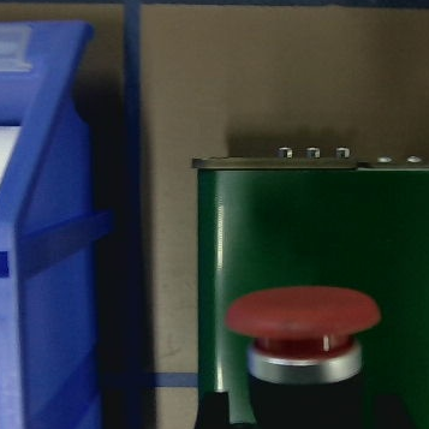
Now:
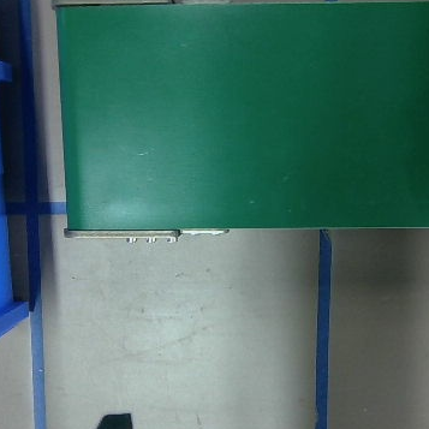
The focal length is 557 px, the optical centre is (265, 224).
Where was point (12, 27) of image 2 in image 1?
[115, 159]
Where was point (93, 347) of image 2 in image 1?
out of view
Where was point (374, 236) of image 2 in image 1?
out of view
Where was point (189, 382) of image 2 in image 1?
out of view
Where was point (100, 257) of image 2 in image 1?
out of view
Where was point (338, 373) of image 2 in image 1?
out of view
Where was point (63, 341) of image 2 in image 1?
out of view
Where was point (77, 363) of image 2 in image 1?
out of view
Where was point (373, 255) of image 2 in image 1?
out of view
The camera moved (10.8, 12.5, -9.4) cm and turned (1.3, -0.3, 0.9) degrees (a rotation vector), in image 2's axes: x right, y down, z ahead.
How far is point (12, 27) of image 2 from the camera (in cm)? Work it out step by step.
Match in image 1: (115, 159)
Lens distortion: small
Corrected for the turn = (115, 159) rotated by (-1.3, 0.3, -0.9) degrees = (118, 174)
Disparity in y = 174 − 27 = 147 px
Pixels from centre = 174 − 224 = -50 px
Depth = (focal length × move down − pixels from centre × move ahead) / disparity = (557 × 12.5 − (-50) × (-9.4)) / 147 = (6962.5 − 470) / 147 = 6492.5 / 147 = 44.2 cm
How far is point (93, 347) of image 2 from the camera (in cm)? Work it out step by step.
Match in image 1: out of view, so can't triangulate
Depth by eye ≈ 46.9 cm
